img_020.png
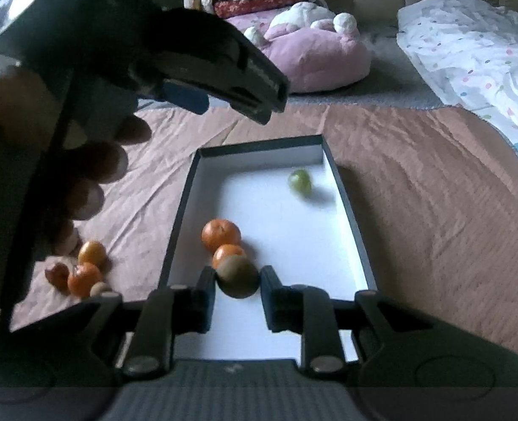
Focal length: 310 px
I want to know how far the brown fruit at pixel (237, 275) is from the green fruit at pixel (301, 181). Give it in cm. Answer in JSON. {"estimate_cm": 25.4}
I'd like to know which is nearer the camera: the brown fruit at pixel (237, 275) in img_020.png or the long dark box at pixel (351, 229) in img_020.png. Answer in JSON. {"estimate": "brown fruit"}
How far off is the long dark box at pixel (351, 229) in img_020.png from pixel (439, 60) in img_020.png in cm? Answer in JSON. {"estimate_cm": 78.7}
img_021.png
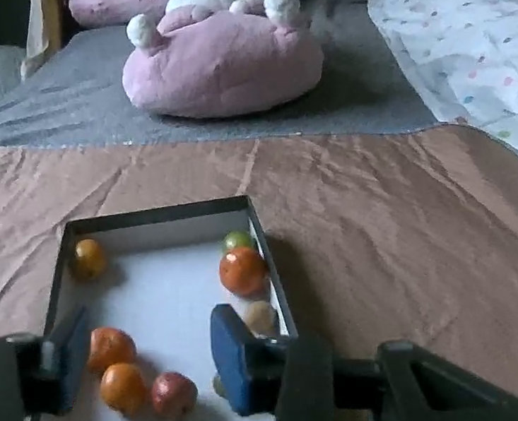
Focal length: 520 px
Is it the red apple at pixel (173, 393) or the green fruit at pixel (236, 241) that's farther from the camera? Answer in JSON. {"estimate": "green fruit"}
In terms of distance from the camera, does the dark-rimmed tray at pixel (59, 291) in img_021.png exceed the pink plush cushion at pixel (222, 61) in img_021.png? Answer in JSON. {"estimate": false}
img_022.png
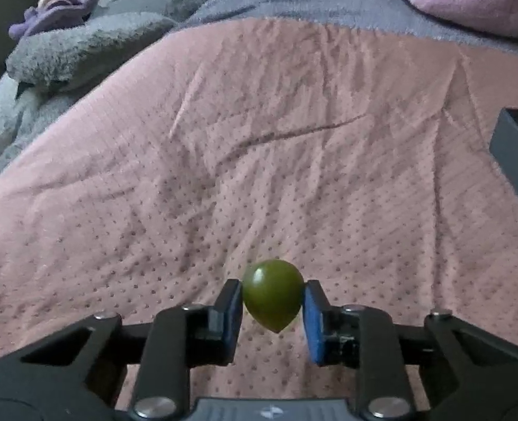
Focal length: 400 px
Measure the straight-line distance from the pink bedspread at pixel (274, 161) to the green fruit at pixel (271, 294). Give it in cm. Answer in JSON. {"estimate_cm": 15.5}
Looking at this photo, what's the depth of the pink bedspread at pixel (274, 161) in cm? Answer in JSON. {"estimate_cm": 28.5}
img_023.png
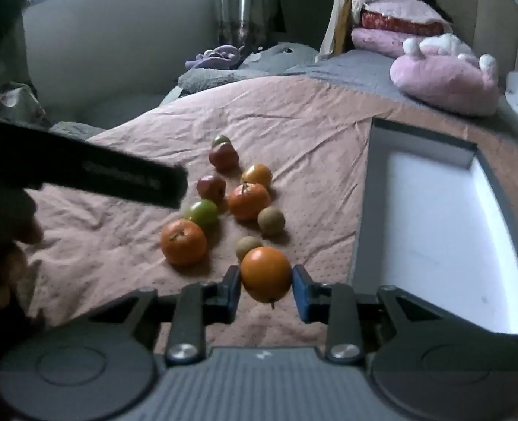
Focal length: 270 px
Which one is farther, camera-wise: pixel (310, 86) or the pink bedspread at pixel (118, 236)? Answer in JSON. {"estimate": "pixel (310, 86)"}
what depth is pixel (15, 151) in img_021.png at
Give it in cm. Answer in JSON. {"estimate_cm": 69.0}
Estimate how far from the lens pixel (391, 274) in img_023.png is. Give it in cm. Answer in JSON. {"estimate_cm": 21.5}
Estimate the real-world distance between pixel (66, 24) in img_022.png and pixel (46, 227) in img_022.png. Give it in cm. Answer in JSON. {"estimate_cm": 78.8}
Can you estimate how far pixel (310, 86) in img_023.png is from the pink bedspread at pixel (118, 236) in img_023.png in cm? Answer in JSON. {"estimate_cm": 50.6}
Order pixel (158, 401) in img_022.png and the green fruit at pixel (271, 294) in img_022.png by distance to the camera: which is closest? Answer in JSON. {"estimate": "pixel (158, 401) in img_022.png"}
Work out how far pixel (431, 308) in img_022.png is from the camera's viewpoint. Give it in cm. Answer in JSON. {"estimate_cm": 20.3}
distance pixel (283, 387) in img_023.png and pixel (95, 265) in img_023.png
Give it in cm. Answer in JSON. {"estimate_cm": 23.1}
